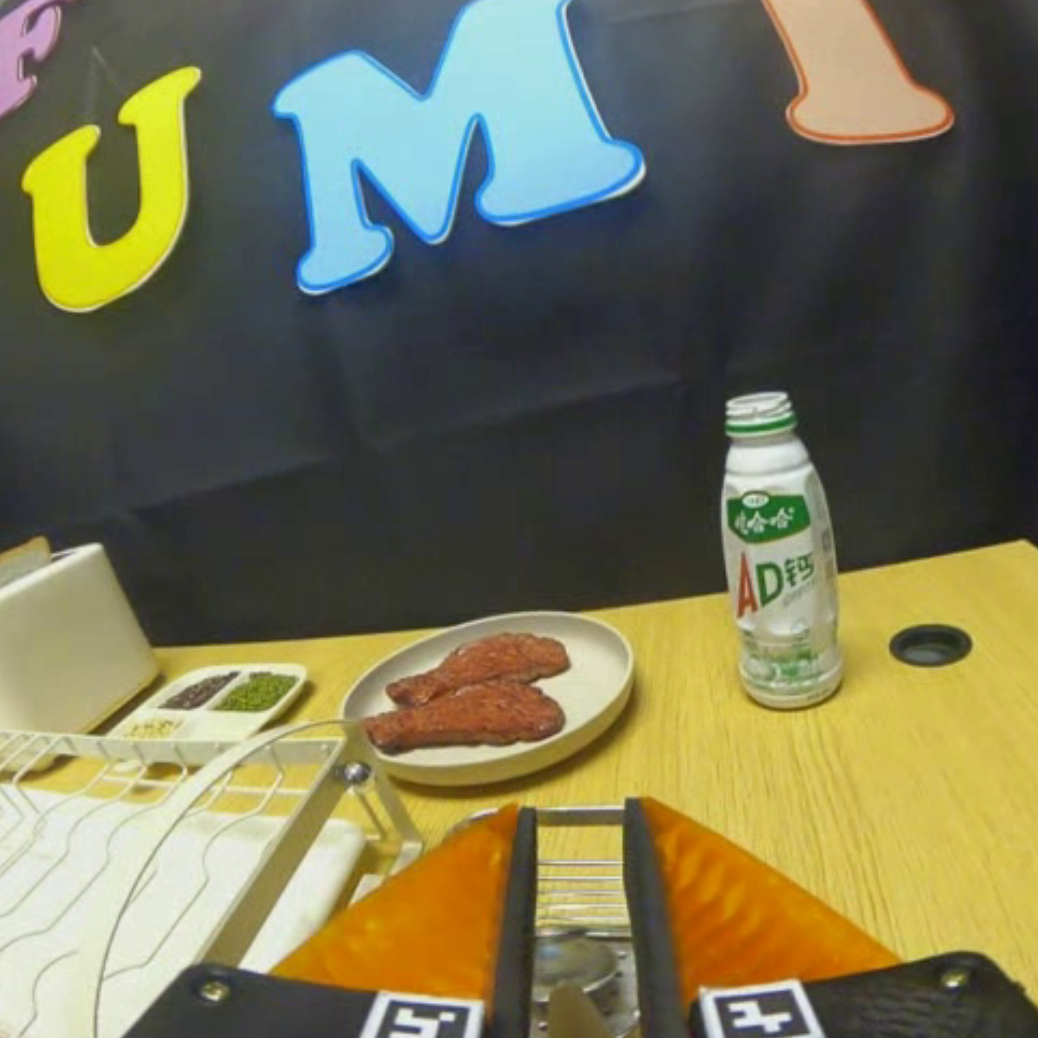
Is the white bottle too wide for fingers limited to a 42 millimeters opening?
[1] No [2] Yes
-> 2
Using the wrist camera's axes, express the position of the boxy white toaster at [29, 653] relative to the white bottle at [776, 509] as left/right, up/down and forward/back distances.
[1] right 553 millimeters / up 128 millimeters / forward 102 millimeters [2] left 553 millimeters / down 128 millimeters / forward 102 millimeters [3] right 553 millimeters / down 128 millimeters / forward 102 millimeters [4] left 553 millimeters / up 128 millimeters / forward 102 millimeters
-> 2
